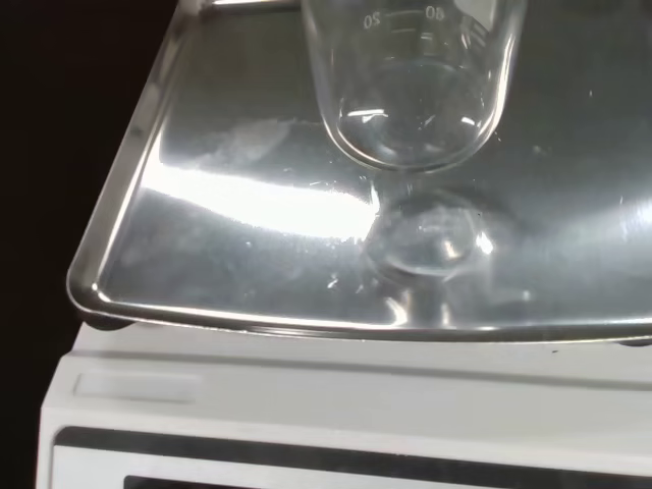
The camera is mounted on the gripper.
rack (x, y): Not in frame
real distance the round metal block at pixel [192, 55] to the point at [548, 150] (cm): No round metal block in this image
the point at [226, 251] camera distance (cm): 20
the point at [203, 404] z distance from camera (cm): 18
